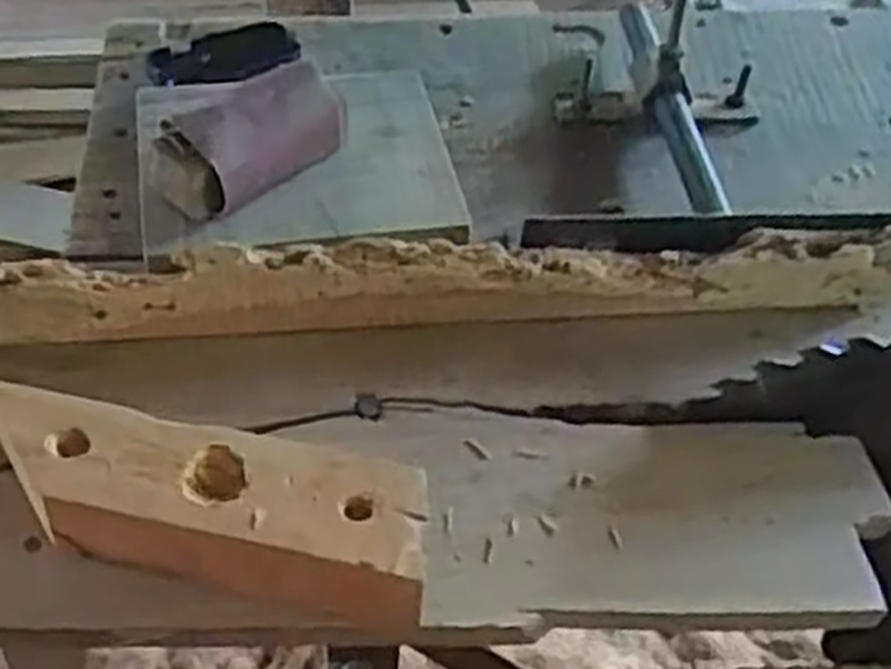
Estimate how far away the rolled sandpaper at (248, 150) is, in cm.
68.6
